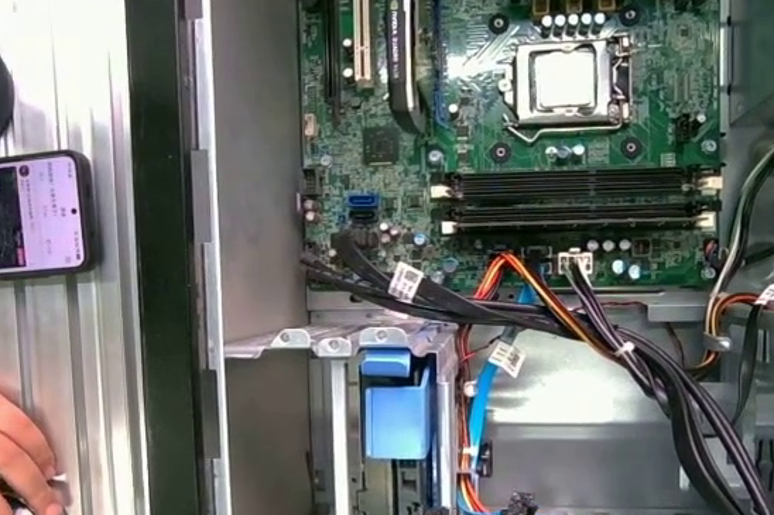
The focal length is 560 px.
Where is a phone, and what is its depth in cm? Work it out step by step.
Location: (41, 229)
Opposite edges: (36, 154), (43, 274)
Size in the image = √((43 − 36)² + (274 − 154)²) = 120 px
Actual size ≈ 7.9 cm
Distance from the camera = focal length × actual size ÷ size in the image = 560 × 7.9 ÷ 120 = 36.9 cm
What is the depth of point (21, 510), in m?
0.373
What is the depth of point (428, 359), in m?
0.214
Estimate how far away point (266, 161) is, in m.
0.286
